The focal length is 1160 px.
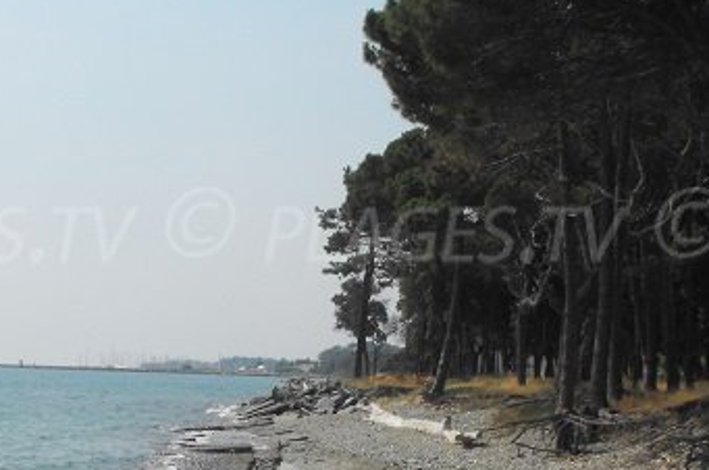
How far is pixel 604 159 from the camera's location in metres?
28.2

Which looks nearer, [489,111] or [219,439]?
[489,111]

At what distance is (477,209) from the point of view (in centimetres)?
4283

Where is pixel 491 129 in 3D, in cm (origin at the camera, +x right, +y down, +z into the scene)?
(302, -232, 2615)

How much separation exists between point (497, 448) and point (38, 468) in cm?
1521

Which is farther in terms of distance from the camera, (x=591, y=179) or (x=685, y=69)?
(x=591, y=179)

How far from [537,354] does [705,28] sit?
48.8 m

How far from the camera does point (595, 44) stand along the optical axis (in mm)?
19693

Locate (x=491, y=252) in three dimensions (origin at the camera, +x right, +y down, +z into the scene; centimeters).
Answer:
(512, 68, 4419)

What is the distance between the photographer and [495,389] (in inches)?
1829

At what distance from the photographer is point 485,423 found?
33.4m

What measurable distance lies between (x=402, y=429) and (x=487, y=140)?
13.8 meters

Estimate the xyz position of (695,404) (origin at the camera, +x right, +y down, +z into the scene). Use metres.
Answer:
(6.66, 3.33, 23.31)

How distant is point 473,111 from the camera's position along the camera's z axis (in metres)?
21.4

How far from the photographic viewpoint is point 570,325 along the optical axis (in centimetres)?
2821

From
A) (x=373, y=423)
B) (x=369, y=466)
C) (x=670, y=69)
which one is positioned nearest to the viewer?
(x=670, y=69)

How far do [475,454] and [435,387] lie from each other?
1965 centimetres

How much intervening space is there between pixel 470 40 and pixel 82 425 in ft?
149

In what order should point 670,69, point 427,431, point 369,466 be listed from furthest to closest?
point 427,431 > point 369,466 > point 670,69

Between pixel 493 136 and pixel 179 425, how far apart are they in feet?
119

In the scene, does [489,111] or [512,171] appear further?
[512,171]

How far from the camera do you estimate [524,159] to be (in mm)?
29956

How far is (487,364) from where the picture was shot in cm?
8065
